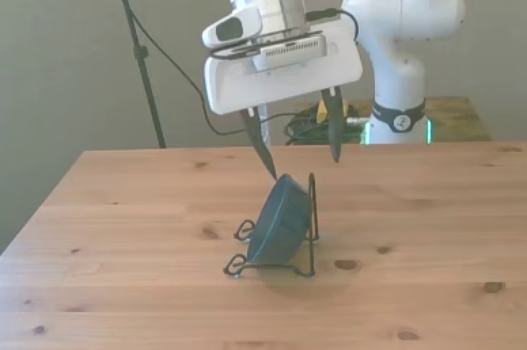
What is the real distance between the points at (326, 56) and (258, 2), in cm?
10.9
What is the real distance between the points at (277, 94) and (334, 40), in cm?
9.9
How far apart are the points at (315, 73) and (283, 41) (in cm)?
5.6
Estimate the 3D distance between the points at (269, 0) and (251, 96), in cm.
11.4
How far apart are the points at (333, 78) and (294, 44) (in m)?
0.067
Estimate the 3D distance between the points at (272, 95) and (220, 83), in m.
0.064
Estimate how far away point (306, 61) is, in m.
0.659
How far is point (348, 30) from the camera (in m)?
0.668
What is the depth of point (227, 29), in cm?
61.0
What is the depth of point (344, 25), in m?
0.678
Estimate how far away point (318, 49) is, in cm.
66.3
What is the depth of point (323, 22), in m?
0.670
